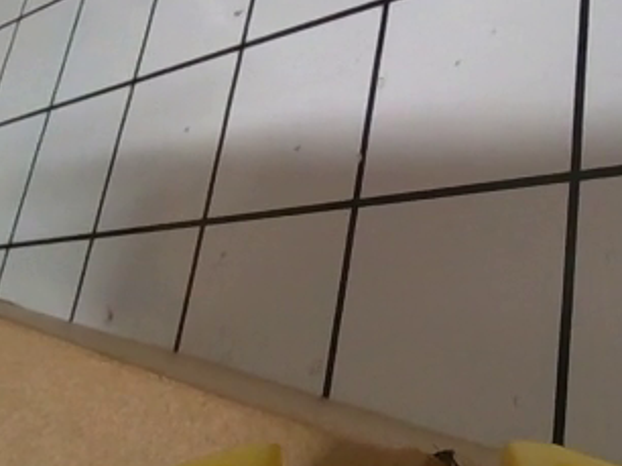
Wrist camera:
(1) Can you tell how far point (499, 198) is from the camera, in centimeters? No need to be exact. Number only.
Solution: 29
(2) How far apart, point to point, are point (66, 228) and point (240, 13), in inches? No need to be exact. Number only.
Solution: 7
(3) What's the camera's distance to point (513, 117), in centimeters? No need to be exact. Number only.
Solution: 30
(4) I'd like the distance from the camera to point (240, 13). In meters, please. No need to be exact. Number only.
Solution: 0.45
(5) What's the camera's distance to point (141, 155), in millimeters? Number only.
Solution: 469
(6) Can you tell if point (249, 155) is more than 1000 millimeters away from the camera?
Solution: No.
